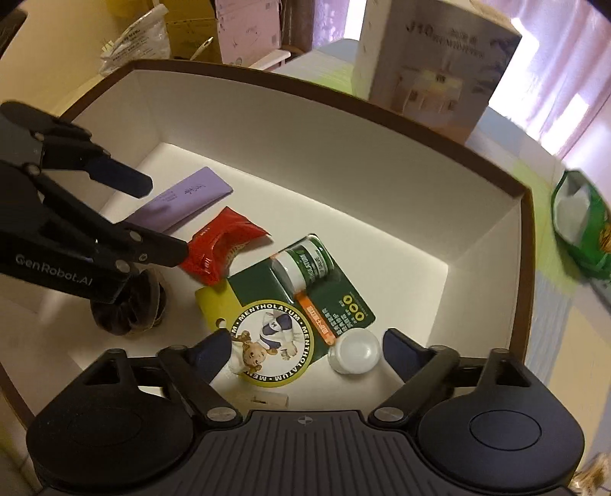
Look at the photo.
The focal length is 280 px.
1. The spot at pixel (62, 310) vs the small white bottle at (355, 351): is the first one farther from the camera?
yes
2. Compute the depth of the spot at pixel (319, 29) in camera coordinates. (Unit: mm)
around 1110 mm
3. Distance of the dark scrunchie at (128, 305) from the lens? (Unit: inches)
around 6.8 in
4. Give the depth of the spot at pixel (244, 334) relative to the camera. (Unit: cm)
around 20.1 cm
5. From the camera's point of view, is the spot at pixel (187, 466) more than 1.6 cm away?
yes
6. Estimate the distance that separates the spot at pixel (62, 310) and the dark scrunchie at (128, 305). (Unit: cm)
around 11.0 cm
